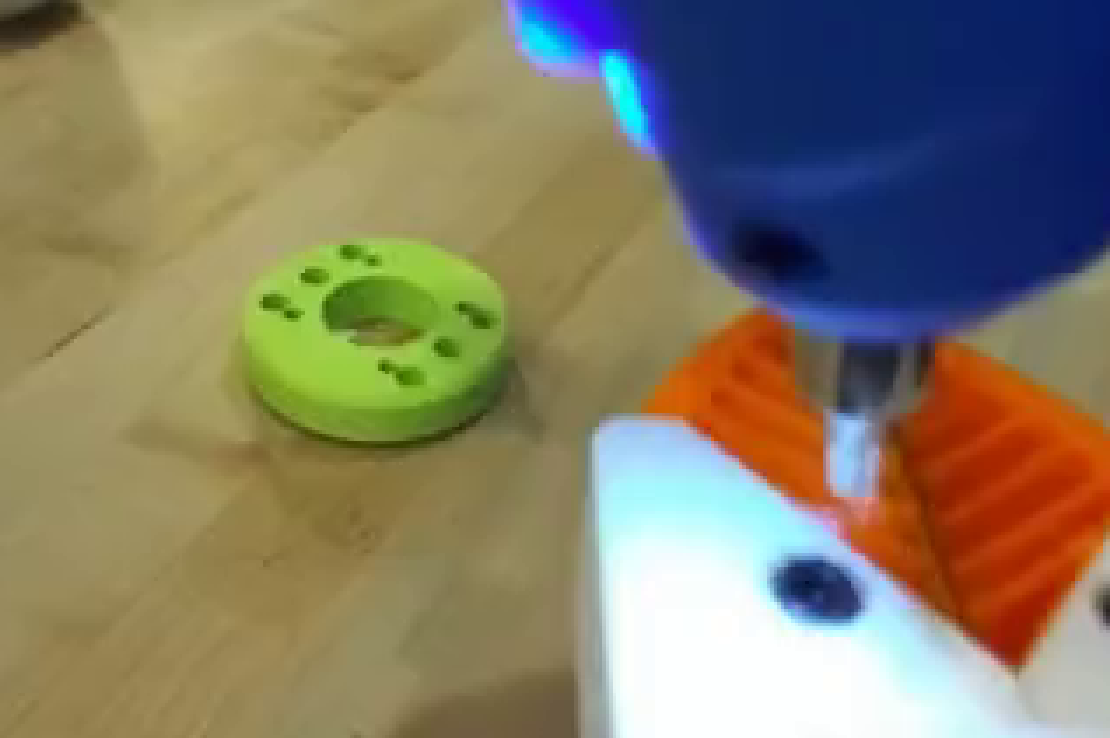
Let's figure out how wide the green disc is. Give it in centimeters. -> roughly 8.3 centimeters
